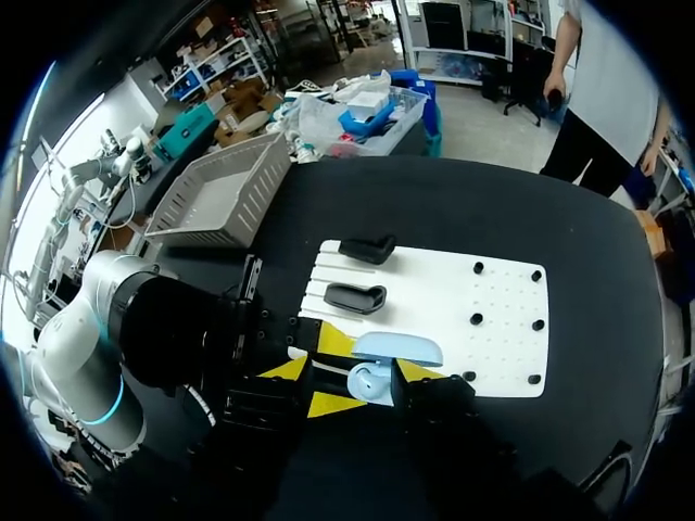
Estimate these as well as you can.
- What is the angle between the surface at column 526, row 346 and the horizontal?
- 1°
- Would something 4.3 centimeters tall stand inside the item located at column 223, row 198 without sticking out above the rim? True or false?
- true
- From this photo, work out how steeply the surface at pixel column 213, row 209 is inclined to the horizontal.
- 1°
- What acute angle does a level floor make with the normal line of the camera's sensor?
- 58°
